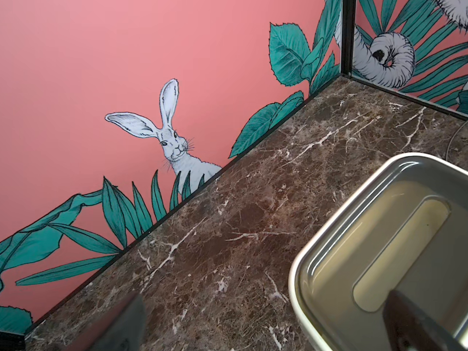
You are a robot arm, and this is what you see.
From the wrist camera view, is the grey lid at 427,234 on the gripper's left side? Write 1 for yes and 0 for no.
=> 0
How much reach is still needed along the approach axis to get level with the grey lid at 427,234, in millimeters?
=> 98
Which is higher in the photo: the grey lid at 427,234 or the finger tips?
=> the grey lid at 427,234
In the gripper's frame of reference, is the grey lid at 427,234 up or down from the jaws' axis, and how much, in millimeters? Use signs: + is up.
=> -55
